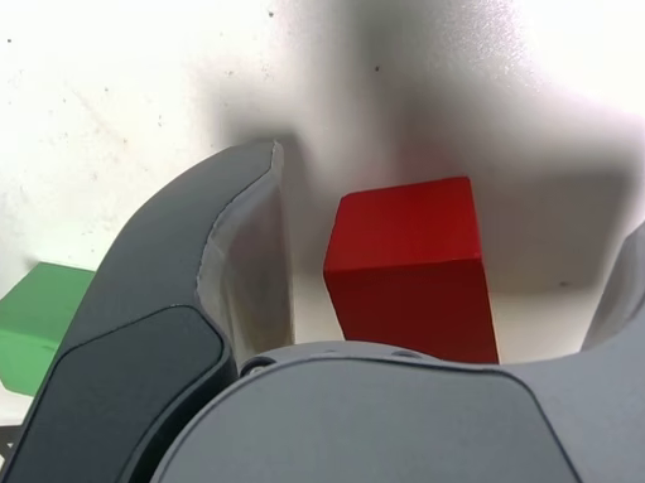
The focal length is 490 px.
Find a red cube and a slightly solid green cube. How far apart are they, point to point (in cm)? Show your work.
Red cube: at (404, 271), depth ~ 12.2 cm
Slightly solid green cube: at (23, 331), depth ~ 18.5 cm
Offset in the image plane ~ 13.2 cm
Depth offset = 18.5 - 12.2 = 6.3 cm
Total distance = sqrt(offset in the image plane**2 + depth offset**2) = sqrt(13.2**2 + 6.3**2) = 14.6 cm
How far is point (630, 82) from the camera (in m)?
0.124
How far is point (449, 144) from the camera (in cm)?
14.5
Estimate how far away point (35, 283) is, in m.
0.208
